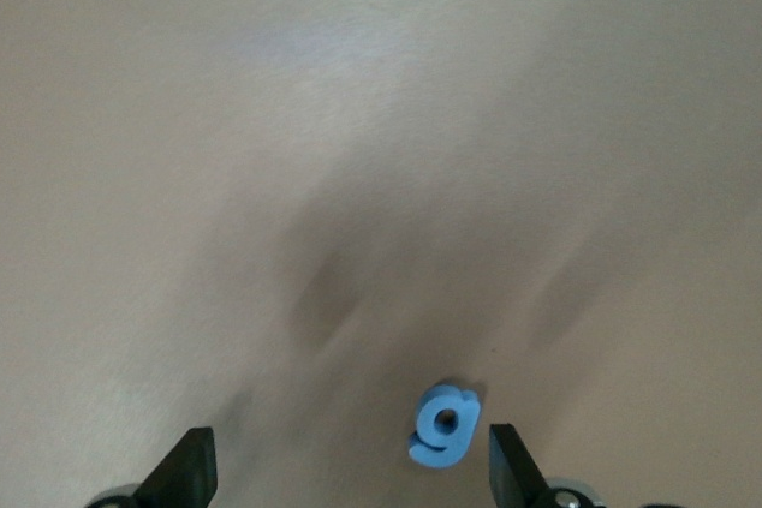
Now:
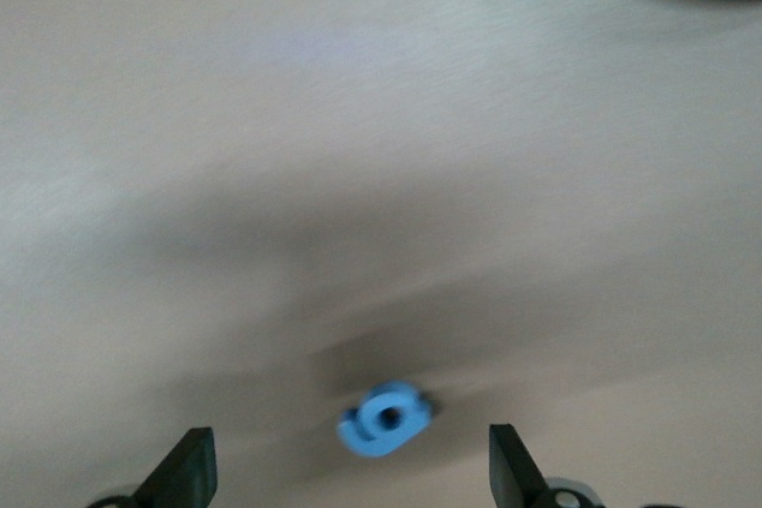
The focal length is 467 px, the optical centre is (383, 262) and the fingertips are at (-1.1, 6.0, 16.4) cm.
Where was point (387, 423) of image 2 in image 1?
[445, 427]
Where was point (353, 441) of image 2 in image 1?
[420, 451]
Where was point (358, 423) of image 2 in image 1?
[420, 430]
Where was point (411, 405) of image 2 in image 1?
[461, 403]
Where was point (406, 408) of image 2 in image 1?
[458, 408]
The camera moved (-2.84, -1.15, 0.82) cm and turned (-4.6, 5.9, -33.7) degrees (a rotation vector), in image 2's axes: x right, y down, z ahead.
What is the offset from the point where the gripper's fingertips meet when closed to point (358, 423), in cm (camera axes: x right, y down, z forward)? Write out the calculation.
Same point in image 1: (420, 430)
Lens distortion: small
With the camera's turn undone = (420, 430) rotated by (4.6, -5.9, 33.7) degrees = (287, 371)
Parallax in x = 287 - 358 = -71 px
Pixels from centre = 287 - 383 = -96 px
Depth = (focal length * move right - pixels from centre * move ahead) / parallax = (467 * (-2.84) - (-96) * 0.82) / (-71) = (-1326.28 - (-78.72)) / (-71) = -1247.56 / (-71) = 17.6 cm
Right of the camera = (x - centre x) * depth / focal length = (358 - 383) * 17.6 / 467 = -0.9 cm
Down from the camera = (y - centre y) * depth / focal length = (423 - 262) * 17.6 / 467 = 6.1 cm
Offset = (right, down, depth) - fingertips = (-0.9, 6.1, 17.6) - (-1.1, 6.0, 16.4) = (0.2, 0.1, 1.2) cm
Between the fingers? maybe
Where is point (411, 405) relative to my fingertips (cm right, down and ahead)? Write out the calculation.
Same point in image 1: (461, 403)
Lens distortion: small
With the camera's turn undone = (461, 403) rotated by (4.6, -5.9, 33.7) degrees = (336, 370)
Parallax in x = 336 - 411 = -75 px
Pixels from centre = 336 - 383 = -47 px
Depth = (focal length * move right - pixels from centre * move ahead) / parallax = (467 * (-2.84) - (-47) * 0.82) / (-75) = (-1326.28 - (-38.54)) / (-75) = -1287.74 / (-75) = 17.2 cm
Right of the camera = (x - centre x) * depth / focal length = (411 - 383) * 17.2 / 467 = 1.0 cm
Down from the camera = (y - centre y) * depth / focal length = (405 - 262) * 17.2 / 467 = 5.3 cm
Offset = (right, down, depth) - fingertips = (1.0, 5.3, 17.2) - (-1.1, 6.0, 16.4) = (2.1, -0.7, 0.8) cm
Between the fingers? maybe
